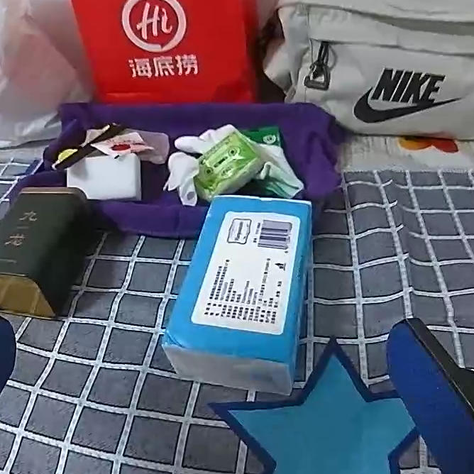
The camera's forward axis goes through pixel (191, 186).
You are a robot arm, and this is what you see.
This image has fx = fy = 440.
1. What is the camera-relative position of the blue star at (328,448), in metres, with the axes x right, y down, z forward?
0.087, 0.174, 0.254
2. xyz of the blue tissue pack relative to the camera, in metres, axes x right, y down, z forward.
0.025, 0.082, 0.296
